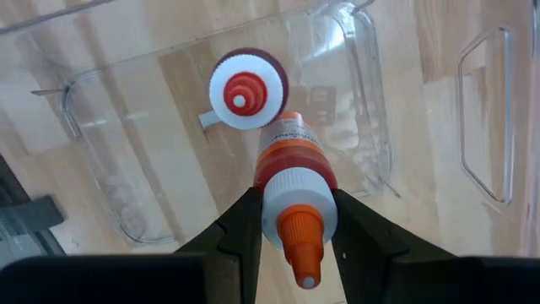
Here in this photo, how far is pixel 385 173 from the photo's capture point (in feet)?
0.72

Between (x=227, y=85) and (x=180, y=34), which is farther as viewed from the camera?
(x=180, y=34)

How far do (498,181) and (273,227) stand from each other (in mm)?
232

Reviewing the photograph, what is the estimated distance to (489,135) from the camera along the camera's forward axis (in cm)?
21.3

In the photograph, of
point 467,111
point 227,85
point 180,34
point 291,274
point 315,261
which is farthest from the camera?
point 291,274

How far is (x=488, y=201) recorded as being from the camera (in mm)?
231

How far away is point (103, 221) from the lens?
0.23 metres

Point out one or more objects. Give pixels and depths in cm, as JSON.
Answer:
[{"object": "white cap", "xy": [247, 89], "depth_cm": 9.4}, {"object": "nozzle", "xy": [303, 233], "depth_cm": 8.0}]

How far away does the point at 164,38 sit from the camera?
0.610 ft

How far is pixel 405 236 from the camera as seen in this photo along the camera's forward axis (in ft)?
0.22

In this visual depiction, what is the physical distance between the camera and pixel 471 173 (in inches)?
8.77

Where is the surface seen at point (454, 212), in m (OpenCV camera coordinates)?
(0.157, 0.050, 0.234)

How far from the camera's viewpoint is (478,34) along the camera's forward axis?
190mm

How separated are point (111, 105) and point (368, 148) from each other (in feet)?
0.64

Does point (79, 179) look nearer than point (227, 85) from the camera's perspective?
No

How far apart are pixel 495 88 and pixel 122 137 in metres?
0.28

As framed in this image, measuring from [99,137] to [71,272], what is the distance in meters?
0.20

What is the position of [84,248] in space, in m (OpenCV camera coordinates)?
(-0.161, 0.082, 0.236)
